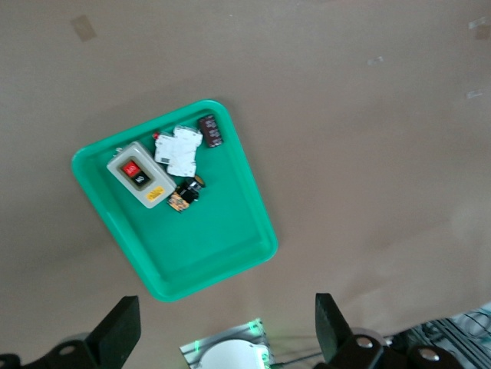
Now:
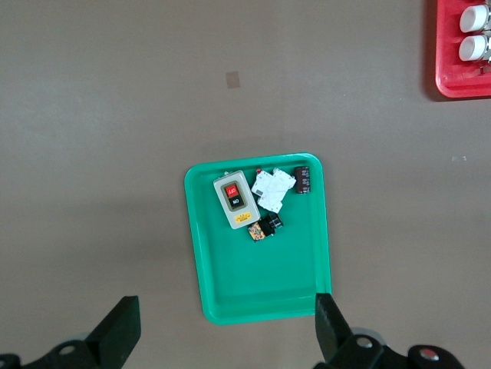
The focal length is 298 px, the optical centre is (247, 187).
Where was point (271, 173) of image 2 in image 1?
[172, 134]
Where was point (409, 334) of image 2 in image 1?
[358, 248]
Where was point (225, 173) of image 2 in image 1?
[118, 149]
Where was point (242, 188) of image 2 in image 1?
[141, 163]
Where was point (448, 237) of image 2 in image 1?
[378, 147]
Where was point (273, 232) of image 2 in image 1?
[196, 197]
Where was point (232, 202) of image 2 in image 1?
[137, 181]
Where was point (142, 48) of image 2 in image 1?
out of view
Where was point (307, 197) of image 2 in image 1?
[222, 148]
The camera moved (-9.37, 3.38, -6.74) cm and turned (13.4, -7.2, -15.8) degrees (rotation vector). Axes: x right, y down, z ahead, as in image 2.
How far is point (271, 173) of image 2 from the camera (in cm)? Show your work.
In image 1: (172, 134)
Lens distortion: small
Without the rotation = (172, 134) rotated by (-13.4, 7.2, 15.8) degrees = (219, 191)
Parallax in x = 219 - 271 = -52 px
Pixels from centre = 219 - 247 = -28 px
Depth = (focal length * move right - pixels from centre * move ahead) / parallax = (298 * (-9.37) - (-28) * (-6.74)) / (-52) = (-2792.26 - 188.72) / (-52) = -2980.98 / (-52) = 57.3 cm
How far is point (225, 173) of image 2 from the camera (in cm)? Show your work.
In image 1: (118, 149)
Lens distortion: small
Without the rotation = (118, 149) rotated by (-13.4, 7.2, 15.8) degrees = (166, 191)
Parallax in x = 166 - 225 = -59 px
Pixels from centre = 166 - 247 = -81 px
Depth = (focal length * move right - pixels from centre * move ahead) / parallax = (298 * (-9.37) - (-81) * (-6.74)) / (-59) = (-2792.26 - 545.94) / (-59) = -3338.2 / (-59) = 56.6 cm
